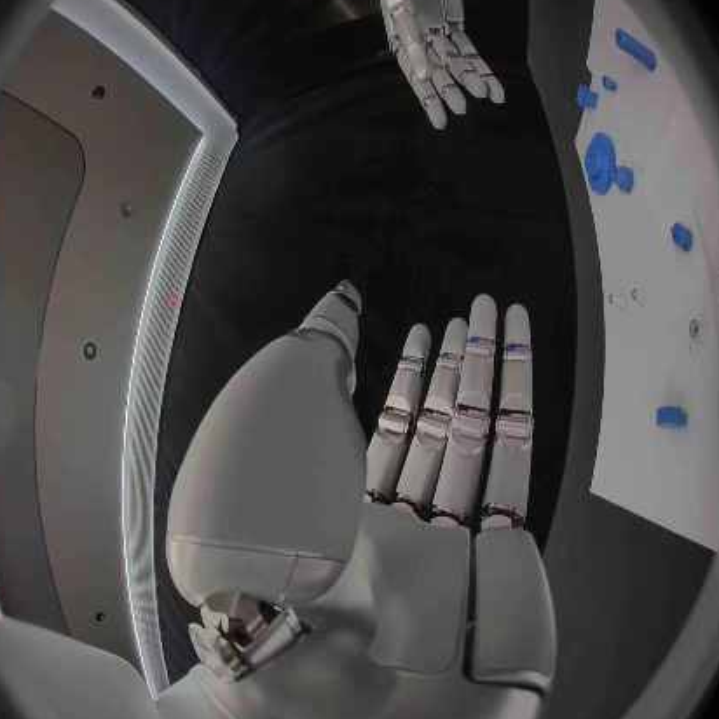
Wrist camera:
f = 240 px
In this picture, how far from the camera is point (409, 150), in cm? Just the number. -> 66.5
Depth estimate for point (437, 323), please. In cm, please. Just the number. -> 58.4
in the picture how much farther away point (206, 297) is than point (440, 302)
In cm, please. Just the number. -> 38.1
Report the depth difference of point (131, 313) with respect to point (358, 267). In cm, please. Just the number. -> 21.1
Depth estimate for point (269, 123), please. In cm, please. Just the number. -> 100.6
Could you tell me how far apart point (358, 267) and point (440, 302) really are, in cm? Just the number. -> 24.9
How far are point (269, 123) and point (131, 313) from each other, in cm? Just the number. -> 112.2
